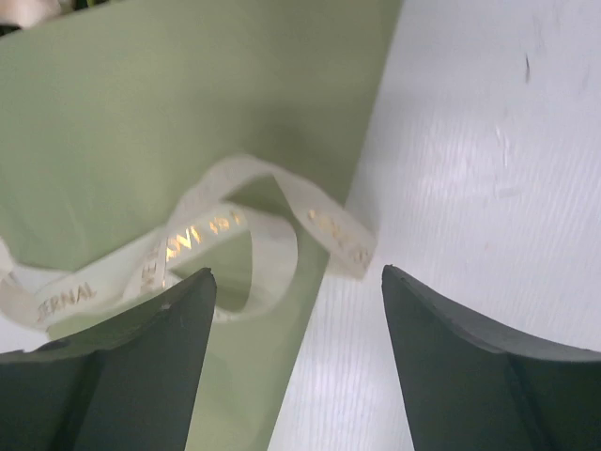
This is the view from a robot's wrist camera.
From the camera's point of view, is pixel column 261, row 368 or pixel column 487, row 344 farther away?
(a) pixel column 261, row 368 (b) pixel column 487, row 344

a

Measure how far pixel column 508, row 244 and pixel column 545, row 292 are from each other.
(a) 4.2cm (b) 7.3cm

a

what depth is pixel column 508, row 244 at
(a) 11.9cm (b) 6.2cm (c) 22.9cm (d) 44.1cm

c

Does the gap between the lens and pixel column 74, row 229 exceed 50cm?
(a) Yes (b) No

b

Straight-line distance, pixel column 415, row 82 to pixel column 487, row 344?
(a) 28.7cm (b) 17.6cm

b

Q: distance between pixel column 576, row 224 and pixel column 261, row 368?
(a) 6.5cm (b) 22.4cm (c) 12.1cm (d) 41.5cm

b

What depth does the camera see pixel column 576, row 224 at?
(a) 21.9cm (b) 36.0cm (c) 59.3cm (d) 13.3cm

a

